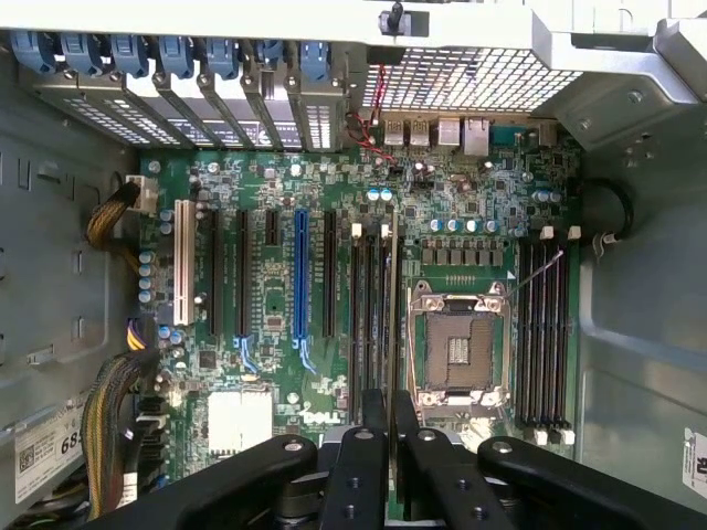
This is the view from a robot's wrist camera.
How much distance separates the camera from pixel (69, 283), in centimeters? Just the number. 24.2
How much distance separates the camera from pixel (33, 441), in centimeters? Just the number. 21.5
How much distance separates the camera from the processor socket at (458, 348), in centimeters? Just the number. 32.0
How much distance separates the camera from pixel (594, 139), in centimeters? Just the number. 25.7
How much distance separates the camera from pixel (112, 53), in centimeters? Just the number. 19.4
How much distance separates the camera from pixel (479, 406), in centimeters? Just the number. 31.9
